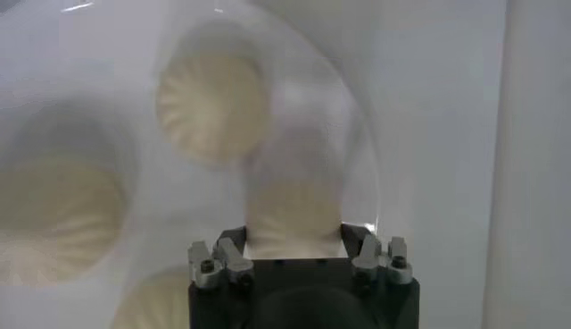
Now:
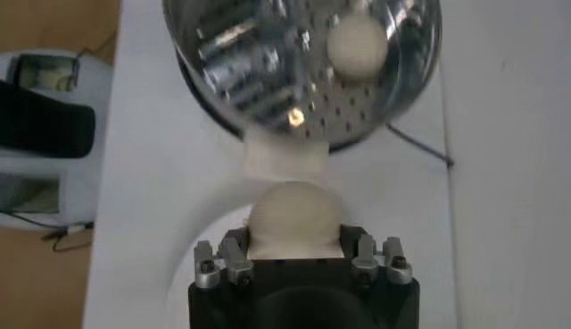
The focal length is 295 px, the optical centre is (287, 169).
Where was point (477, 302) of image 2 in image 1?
[527, 201]
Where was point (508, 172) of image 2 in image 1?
out of view
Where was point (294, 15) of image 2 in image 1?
out of view
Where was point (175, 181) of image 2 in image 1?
out of view
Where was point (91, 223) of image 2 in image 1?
out of view
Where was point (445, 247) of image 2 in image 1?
[485, 117]
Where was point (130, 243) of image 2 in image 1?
out of view
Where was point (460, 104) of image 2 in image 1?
out of view
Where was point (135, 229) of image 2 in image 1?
out of view
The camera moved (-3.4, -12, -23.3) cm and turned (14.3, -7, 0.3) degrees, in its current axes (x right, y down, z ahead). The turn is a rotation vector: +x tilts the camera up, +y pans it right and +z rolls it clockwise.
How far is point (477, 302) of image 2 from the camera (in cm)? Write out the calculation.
Same point in image 1: (527, 201)
Lens distortion: small
Corrected for the turn = (527, 201) rotated by (-14.3, 7, -0.3) degrees = (614, 287)
Shift in x = 614 - 477 = 137 px
Pixels from centre = 614 - 287 = 327 px
Depth = (focal length * move right - pixels from centre * move ahead) / shift = (295 * (-3.4) - 327 * (-23.3)) / 137 = (-1003 - (-7619.1)) / 137 = 6616.1 / 137 = 48.3 cm
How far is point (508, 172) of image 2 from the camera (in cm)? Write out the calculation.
Same point in image 1: out of view, so can't triangulate
Depth by eye: about 44.6 cm
